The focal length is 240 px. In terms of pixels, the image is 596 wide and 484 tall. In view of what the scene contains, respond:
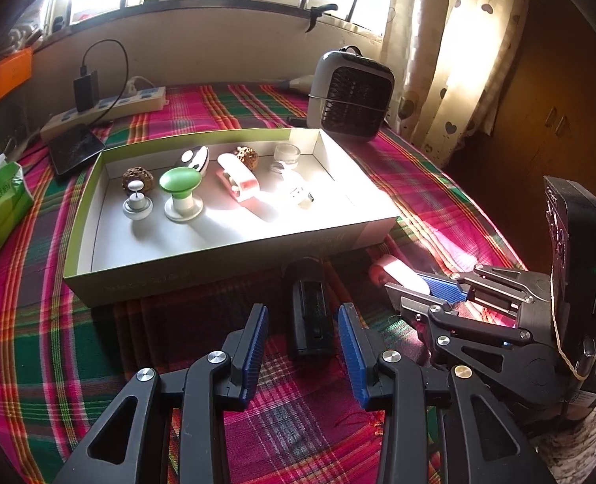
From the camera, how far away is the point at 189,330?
0.419ft

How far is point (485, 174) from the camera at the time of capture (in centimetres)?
75.6

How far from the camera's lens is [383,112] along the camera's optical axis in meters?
0.305

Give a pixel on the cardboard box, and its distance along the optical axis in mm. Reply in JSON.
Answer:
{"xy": [117, 284], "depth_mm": 110}

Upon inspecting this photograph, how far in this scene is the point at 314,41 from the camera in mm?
459

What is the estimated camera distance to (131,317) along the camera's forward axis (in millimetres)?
121

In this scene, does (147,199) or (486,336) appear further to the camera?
(147,199)

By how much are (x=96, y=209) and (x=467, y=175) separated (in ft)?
3.774

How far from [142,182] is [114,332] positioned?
11.0 centimetres

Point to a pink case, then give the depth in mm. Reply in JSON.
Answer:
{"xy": [398, 274], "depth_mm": 164}

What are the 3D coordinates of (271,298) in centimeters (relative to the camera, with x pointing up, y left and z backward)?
(-3.6, 1.8, -15.4)

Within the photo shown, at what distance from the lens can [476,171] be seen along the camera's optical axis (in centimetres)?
78.9

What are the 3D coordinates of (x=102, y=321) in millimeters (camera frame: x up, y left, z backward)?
(-50, 125, -112)

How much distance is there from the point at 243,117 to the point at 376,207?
0.818ft

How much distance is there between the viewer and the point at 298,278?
0.472ft

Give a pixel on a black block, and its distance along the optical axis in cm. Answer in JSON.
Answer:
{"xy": [309, 307], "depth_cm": 13.2}

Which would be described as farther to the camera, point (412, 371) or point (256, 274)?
point (256, 274)

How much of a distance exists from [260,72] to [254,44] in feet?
0.258

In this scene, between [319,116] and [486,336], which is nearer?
[486,336]

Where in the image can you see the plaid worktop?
(85,335)

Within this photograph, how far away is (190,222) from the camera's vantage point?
17.8 cm
